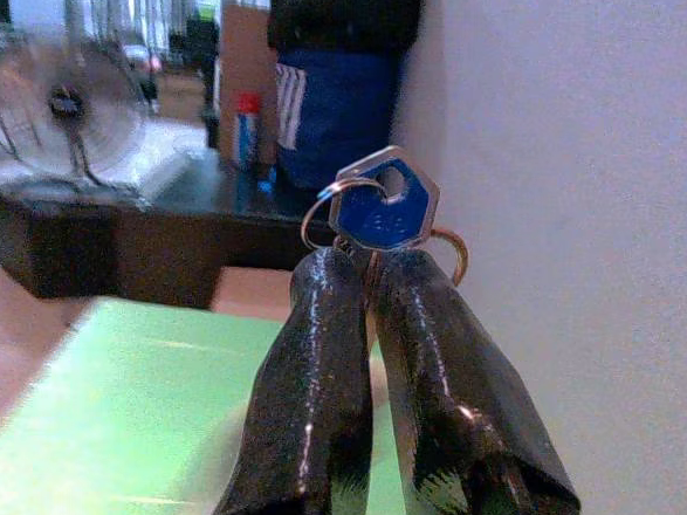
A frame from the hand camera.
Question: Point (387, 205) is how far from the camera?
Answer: 10.3 cm

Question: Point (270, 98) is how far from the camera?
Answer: 112.8 cm

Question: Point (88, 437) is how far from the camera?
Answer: 37.2 cm

